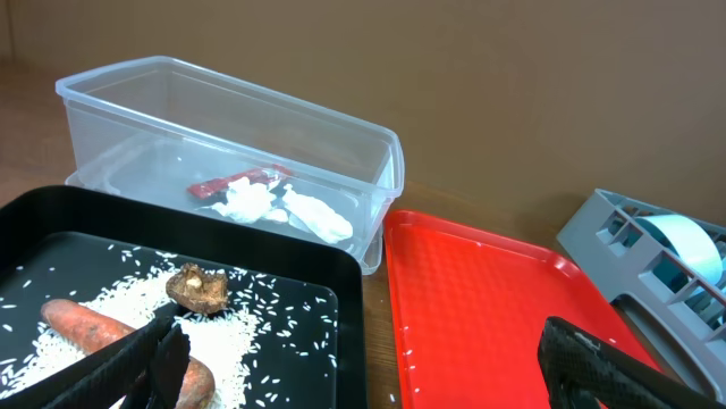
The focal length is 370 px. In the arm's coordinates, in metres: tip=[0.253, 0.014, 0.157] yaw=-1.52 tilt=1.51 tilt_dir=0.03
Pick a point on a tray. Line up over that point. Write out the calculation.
Tray: at (480, 284)
Spot straight below the gripper: below the image
Error right in the image ≈ 0.195 m
Error up in the image ≈ 0.264 m
Image right, in the arm's axes = (cos(yaw), sin(yaw)) = (cos(-1.52), sin(-1.52)) = (0.051, -0.999)
Image up, in the arm's axes = (-sin(yaw), cos(yaw)) = (0.999, 0.051)
Move = error right · image right + error up · image up = 0.195 · (0.051, -0.999) + 0.264 · (0.999, 0.051) = (0.274, -0.181) m
Goal = tip + move = (0.253, 0.014) + (0.274, -0.181) = (0.527, -0.167) m
Length of the move = √(0.274² + (-0.181)²) = 0.328 m
Already lined up (within 0.02 m)? 0.328 ≥ 0.02, so no
